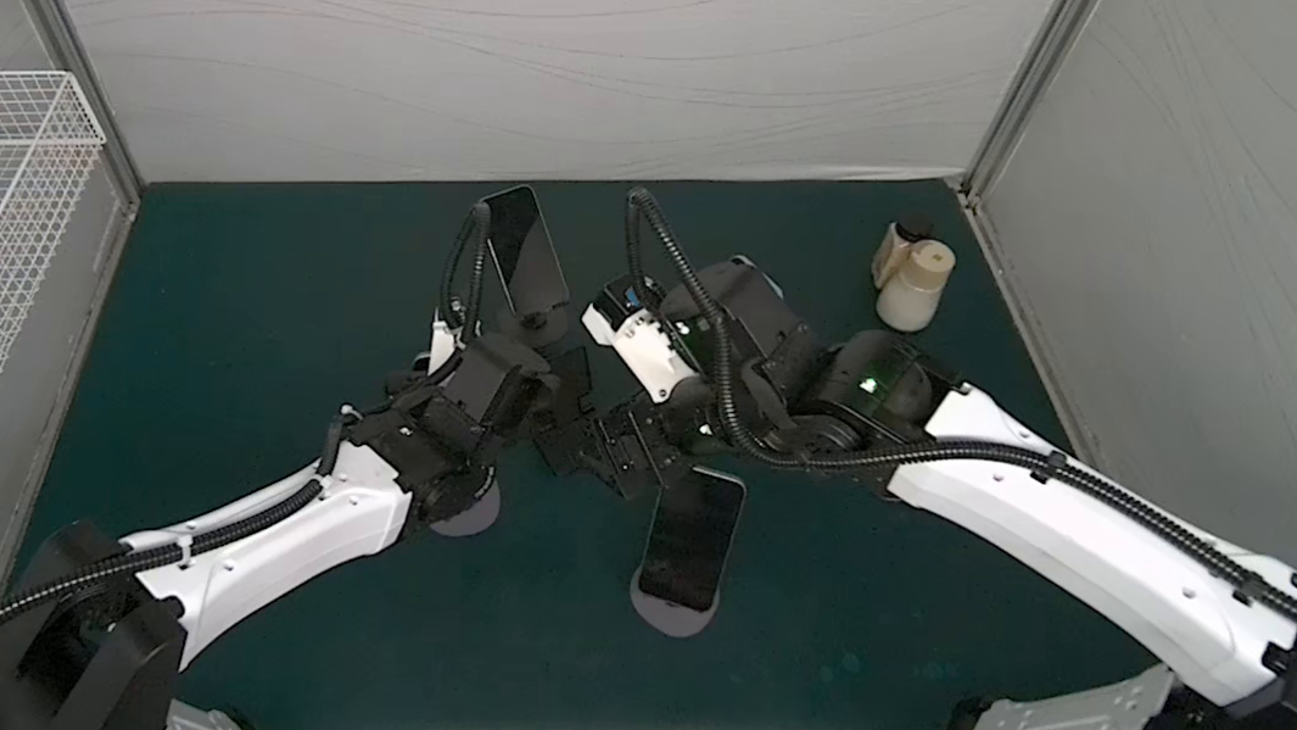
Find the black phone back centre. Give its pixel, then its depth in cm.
(514, 221), 102.2 cm
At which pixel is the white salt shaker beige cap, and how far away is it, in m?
(910, 302), 1.063 m
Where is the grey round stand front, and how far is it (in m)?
(682, 620), 0.854 m
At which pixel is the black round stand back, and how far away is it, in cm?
(525, 329), 109.3 cm
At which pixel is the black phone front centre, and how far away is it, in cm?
(709, 507), 74.5 cm
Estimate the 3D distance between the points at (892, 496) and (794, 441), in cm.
6.1
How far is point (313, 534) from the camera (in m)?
0.523
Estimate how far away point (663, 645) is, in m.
0.855
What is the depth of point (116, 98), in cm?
115.8
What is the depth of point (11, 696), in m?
0.444
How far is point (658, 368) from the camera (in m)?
0.655
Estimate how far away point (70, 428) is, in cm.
100.1
